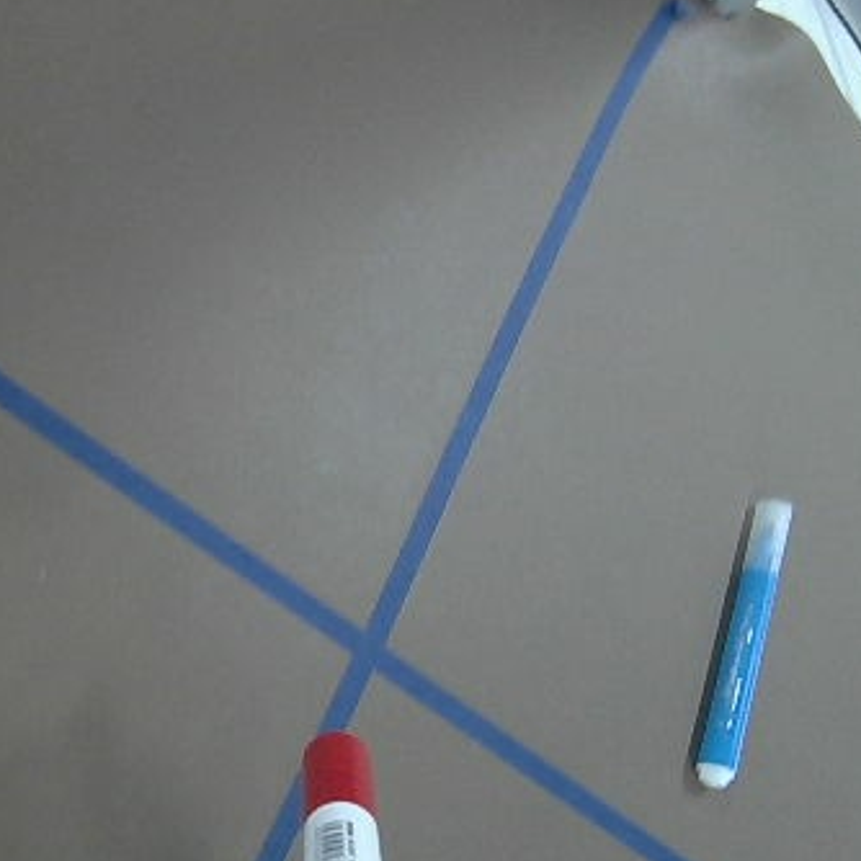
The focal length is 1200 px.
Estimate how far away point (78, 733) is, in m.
0.390
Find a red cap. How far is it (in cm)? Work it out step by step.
Location: (336, 759)
Edge pixels: (305, 774), (372, 774)
Apparent size = 372 - 305 = 67 px
Actual size ≈ 1.4 cm
Distance from the camera = focal length · actual size / apparent size = 1200 · 1.4 / 67 = 25.1 cm
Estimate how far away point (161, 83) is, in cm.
44.0
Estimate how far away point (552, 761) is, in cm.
47.7
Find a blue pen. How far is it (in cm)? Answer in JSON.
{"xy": [772, 519], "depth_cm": 54.4}
